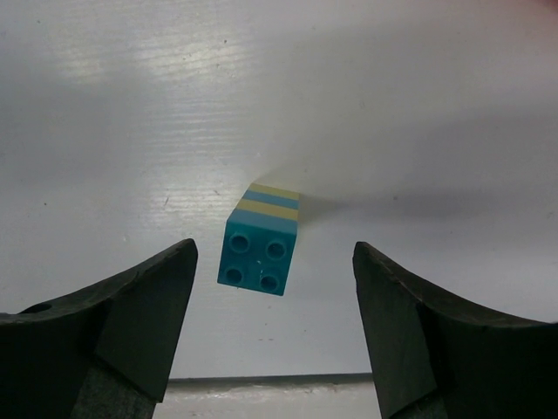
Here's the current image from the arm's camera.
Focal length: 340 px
Input: Which direction and how far sideways to align the fingertips with the teal studded plastic brick at (262, 224)?
Output: left by 0.5cm
Input: How far forward is the teal studded plastic brick at (262, 224), measured from the fingertips along where the gripper points?
Output: 1.0cm
